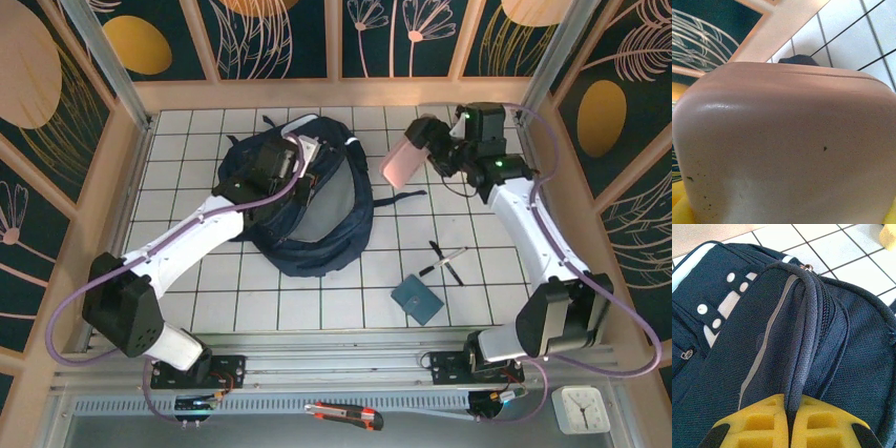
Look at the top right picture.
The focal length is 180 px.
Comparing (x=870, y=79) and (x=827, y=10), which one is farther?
(x=827, y=10)

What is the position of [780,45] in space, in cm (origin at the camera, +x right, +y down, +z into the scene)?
(-0.9, -20.1, 55.5)

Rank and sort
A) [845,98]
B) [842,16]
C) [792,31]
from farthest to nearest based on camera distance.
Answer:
[792,31] → [842,16] → [845,98]

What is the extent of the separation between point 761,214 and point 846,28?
1.371 ft

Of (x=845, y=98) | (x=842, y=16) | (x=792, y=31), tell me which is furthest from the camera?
(x=792, y=31)

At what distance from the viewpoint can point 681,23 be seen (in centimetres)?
43.6

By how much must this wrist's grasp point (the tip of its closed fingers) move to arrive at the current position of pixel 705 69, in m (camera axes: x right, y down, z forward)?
(-0.267, -0.179, 0.527)

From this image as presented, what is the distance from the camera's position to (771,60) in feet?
1.97

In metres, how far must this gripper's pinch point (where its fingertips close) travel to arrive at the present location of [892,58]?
0.31

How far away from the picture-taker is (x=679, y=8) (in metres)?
0.40

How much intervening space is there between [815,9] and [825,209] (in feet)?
1.60

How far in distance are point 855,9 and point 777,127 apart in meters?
0.42

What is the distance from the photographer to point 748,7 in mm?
423

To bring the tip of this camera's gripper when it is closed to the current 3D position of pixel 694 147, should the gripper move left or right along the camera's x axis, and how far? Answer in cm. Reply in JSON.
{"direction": "left", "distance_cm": 2.3}

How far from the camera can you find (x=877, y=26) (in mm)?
340

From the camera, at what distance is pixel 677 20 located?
42.6 cm

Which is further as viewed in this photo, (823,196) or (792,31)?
(792,31)

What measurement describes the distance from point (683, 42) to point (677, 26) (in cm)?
5.7

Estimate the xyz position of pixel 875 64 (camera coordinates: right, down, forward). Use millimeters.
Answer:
(165, -86, 335)

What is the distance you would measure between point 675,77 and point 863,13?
0.61 m

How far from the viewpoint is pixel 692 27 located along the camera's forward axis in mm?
452

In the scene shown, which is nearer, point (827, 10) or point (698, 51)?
point (827, 10)

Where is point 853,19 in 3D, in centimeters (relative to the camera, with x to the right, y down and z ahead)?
(14.2, -19.0, 38.1)

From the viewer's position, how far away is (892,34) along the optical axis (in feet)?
1.05

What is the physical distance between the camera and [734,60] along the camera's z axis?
59.5cm

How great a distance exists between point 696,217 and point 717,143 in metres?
0.03

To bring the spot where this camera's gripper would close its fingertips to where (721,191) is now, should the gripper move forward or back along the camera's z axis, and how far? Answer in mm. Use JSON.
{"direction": "back", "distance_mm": 39}
